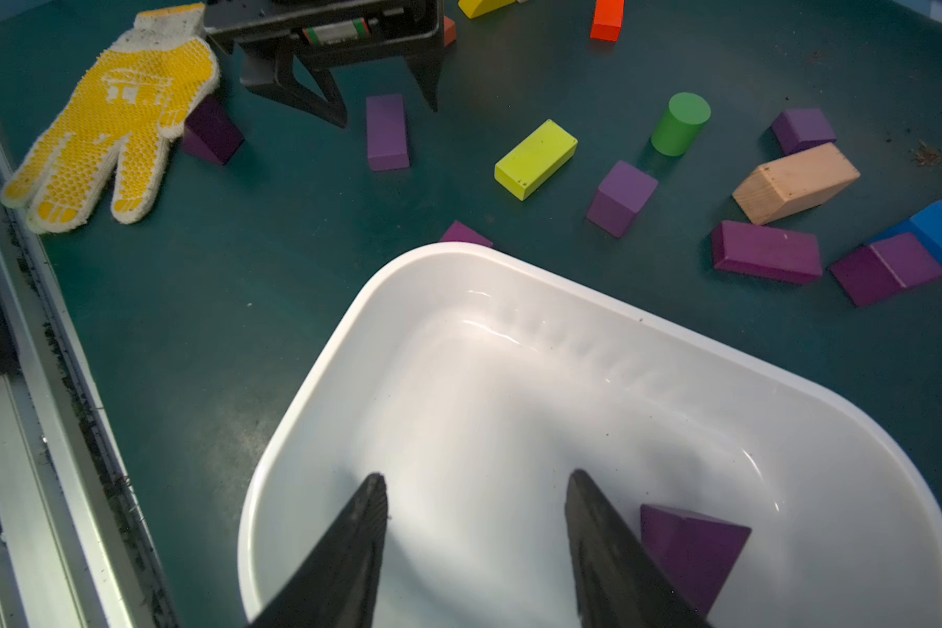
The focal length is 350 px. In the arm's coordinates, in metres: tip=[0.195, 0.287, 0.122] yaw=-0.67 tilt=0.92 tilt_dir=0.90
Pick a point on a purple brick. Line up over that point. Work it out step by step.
Purple brick: at (753, 249)
Going straight down, the gripper lands at: (470, 492)
Error right in the image ≈ 0.188 m
Error up in the image ≈ 0.135 m
Image right, in the arm's axes = (cos(yaw), sin(yaw)) = (cos(-0.67), sin(-0.67)) = (0.784, -0.621)
Image up, in the arm's axes = (-sin(yaw), cos(yaw)) = (0.621, 0.784)
Move = error right · image right + error up · image up = 0.188 · (0.784, -0.621) + 0.135 · (0.621, 0.784) = (0.231, -0.011) m
New position = tip + move = (0.195, 0.287) + (0.231, -0.011) = (0.426, 0.276) m
Distance to move = √(0.231² + (-0.011)²) = 0.231 m
Lined up to begin with (within 0.02 m)? 0.231 ≥ 0.02, so no
